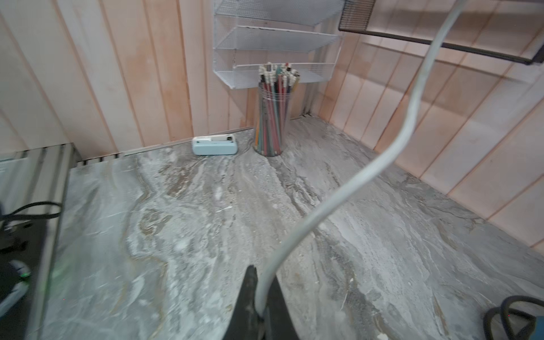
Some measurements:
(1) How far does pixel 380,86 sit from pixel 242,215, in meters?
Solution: 0.523 meters.
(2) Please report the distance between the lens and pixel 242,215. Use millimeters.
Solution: 340 millimeters.
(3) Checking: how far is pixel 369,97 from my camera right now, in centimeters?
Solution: 57.7 centimeters.
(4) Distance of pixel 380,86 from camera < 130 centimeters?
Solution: Yes.
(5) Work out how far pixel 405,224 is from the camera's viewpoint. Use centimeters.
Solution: 36.3 centimeters.
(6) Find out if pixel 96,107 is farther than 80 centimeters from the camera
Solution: No.
